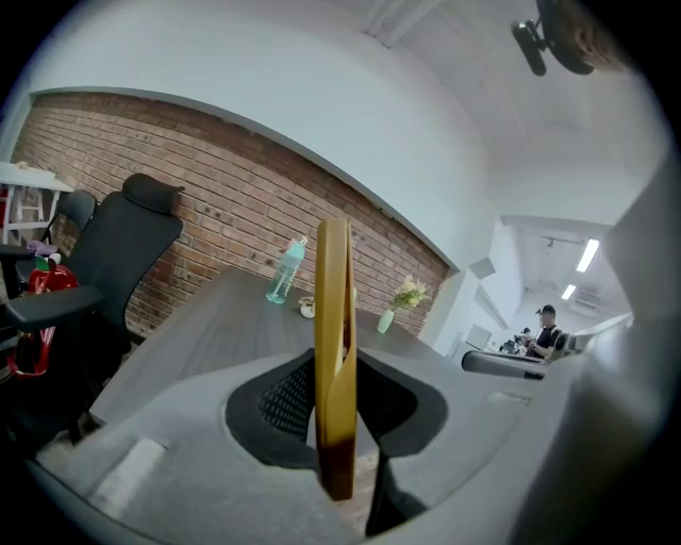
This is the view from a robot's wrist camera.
- Tell me the distance from the viewpoint to the calculator seen at 334,350.
- 7.7 cm.
- How far is the spot at pixel 334,242 from me, looking through this camera?
- 9.5 cm.
- which is nearer, the spot at pixel 304,323 or the spot at pixel 197,352
- The spot at pixel 197,352.
- Roughly how far is the calculator seen at 334,350 from the spot at pixel 411,330 in the actual scene?
- 159.0 cm.
- Estimate the distance from the camera to the spot at pixel 273,257.
- 81.7 cm.
- Guess how far the spot at pixel 411,330 is from the lens.
- 140.3 cm.
- From the camera's point of view, which is nearer: the spot at pixel 442,226 or the spot at pixel 235,273?
- The spot at pixel 235,273.
